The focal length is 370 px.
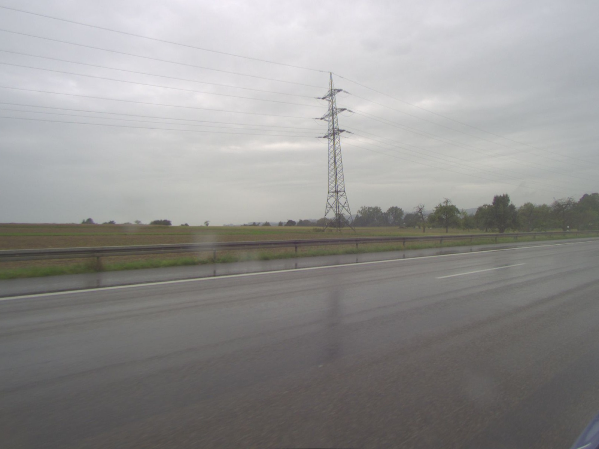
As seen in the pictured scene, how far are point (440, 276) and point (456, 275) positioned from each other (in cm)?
40

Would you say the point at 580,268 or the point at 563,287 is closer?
the point at 563,287

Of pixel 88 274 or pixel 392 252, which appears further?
pixel 392 252

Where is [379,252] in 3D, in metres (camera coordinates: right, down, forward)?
(4.02, 1.32, 18.53)

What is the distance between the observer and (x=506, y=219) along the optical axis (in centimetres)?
6720

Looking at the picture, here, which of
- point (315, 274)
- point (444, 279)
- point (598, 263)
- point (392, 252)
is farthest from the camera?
point (392, 252)

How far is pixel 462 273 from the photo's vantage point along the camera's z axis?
10.7 meters

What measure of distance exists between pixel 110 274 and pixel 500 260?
538 inches

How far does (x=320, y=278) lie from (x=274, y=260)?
5089 millimetres

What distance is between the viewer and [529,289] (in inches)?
308

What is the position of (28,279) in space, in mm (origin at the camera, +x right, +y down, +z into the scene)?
(-7042, 1383, 10079)

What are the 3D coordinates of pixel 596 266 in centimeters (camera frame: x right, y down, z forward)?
(984, 135, 1186)

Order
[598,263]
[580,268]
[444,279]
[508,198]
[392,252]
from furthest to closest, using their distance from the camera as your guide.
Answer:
[508,198], [392,252], [598,263], [580,268], [444,279]

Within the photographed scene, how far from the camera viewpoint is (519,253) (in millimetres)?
17218

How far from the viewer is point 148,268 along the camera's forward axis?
1250cm

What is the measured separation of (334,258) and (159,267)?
6734 mm

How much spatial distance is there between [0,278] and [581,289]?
47.5ft

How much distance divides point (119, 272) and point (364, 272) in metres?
7.21

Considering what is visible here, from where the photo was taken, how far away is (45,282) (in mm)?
9563

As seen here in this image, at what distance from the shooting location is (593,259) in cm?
1411

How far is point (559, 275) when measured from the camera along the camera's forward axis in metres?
9.89

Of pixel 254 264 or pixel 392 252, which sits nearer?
pixel 254 264

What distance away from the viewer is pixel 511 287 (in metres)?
8.09
